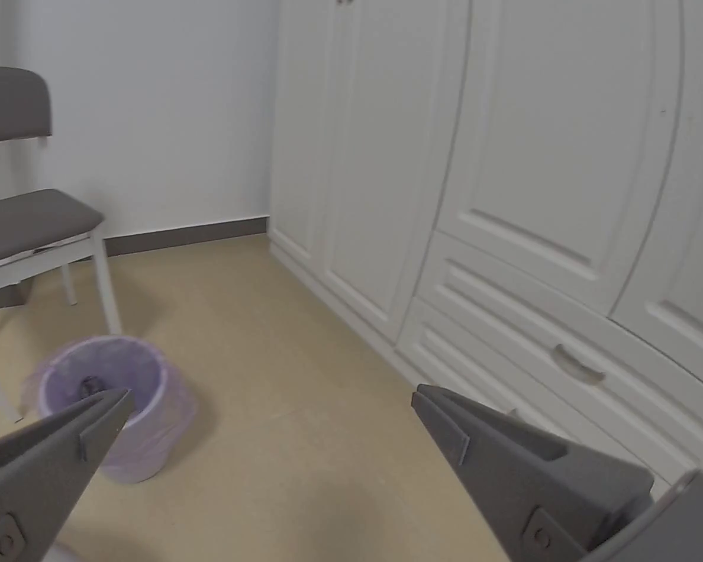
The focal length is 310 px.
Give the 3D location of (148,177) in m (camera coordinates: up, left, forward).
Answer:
(0.424, 0.833, 1.044)

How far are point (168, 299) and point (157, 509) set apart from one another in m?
0.700

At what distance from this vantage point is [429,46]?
568 mm

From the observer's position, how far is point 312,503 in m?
0.556

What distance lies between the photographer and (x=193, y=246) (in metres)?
1.301

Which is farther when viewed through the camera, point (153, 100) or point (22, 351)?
point (153, 100)

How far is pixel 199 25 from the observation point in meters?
0.852

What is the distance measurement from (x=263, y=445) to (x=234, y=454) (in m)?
0.068

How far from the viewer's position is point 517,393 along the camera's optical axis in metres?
0.638

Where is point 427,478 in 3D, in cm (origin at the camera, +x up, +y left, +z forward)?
(-44.6, -19.1, 66.1)

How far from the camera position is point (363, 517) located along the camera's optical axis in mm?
555

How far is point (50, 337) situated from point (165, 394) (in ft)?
2.035

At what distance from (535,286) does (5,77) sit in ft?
4.296

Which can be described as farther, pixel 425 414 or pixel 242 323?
pixel 242 323

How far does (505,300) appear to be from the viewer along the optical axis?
624mm

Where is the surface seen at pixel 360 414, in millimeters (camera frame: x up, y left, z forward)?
(-340, -32, 778)

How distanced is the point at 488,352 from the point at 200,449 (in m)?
0.656

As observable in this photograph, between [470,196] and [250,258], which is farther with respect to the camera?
[250,258]

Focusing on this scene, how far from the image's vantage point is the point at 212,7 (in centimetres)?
84.1

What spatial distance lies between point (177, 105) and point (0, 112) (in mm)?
705

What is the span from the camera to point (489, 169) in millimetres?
577
